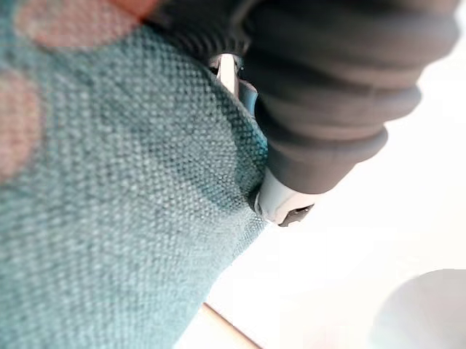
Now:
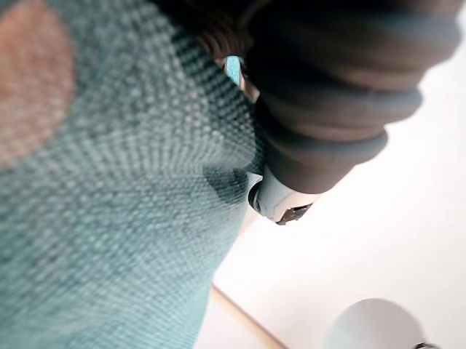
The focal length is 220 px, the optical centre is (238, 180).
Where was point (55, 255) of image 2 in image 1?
out of view
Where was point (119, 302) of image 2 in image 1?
out of view
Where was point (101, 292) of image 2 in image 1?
out of view
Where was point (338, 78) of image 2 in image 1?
on the gripper
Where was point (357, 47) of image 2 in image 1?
on the gripper
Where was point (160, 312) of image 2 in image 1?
out of view
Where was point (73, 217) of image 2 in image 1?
out of view
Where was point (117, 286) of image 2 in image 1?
out of view
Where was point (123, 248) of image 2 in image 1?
out of view
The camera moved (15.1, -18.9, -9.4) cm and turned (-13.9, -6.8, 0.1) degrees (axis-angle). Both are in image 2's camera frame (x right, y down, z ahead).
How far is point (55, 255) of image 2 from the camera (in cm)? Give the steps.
Match in image 1: out of view, so can't triangulate
Estimated depth ≈ 5.2 cm
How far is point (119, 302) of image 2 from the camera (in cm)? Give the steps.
Match in image 1: out of view, so can't triangulate
Estimated depth ≈ 7.2 cm
